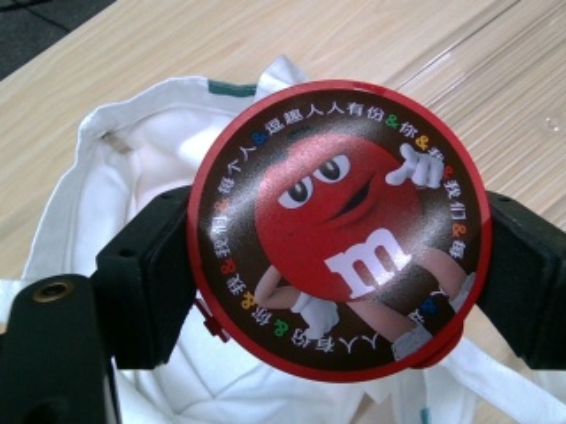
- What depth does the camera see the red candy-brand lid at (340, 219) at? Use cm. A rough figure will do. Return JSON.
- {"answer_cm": 8}
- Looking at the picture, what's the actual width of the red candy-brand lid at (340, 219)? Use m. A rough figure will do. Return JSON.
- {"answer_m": 0.07}
